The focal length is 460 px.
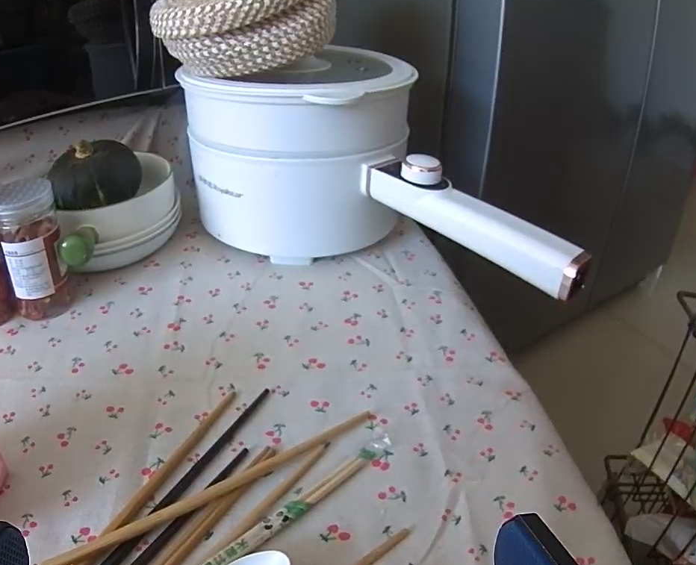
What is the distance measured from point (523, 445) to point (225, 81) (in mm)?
384

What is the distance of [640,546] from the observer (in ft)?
1.297

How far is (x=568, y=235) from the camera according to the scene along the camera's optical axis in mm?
848

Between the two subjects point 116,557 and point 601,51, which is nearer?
point 116,557

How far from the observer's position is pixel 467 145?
63.8cm

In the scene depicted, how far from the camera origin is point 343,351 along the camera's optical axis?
0.449 meters

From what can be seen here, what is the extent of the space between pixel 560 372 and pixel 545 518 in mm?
670

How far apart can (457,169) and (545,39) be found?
0.203 meters

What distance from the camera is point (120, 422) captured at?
1.192ft

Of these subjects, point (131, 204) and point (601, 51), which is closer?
point (131, 204)

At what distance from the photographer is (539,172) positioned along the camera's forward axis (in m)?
0.708

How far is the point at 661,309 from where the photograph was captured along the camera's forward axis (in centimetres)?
116.9

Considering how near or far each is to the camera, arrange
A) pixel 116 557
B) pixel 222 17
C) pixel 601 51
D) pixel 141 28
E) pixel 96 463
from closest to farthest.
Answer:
pixel 116 557 < pixel 96 463 < pixel 222 17 < pixel 141 28 < pixel 601 51

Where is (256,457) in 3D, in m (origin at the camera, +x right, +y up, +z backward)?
(-0.059, -0.114, -0.346)

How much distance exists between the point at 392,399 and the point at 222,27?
1.075 ft

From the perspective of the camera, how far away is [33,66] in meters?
0.557

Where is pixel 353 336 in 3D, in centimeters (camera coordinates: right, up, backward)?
(0.5, -4.6, -46.5)

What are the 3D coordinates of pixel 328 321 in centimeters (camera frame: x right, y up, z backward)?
(-1.7, -3.4, -48.2)

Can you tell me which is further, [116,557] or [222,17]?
[222,17]

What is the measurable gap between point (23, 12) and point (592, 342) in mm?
1082

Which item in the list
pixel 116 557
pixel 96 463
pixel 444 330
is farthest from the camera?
pixel 444 330

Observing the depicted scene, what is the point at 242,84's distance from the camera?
1.497 ft

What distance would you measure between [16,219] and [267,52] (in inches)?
10.02
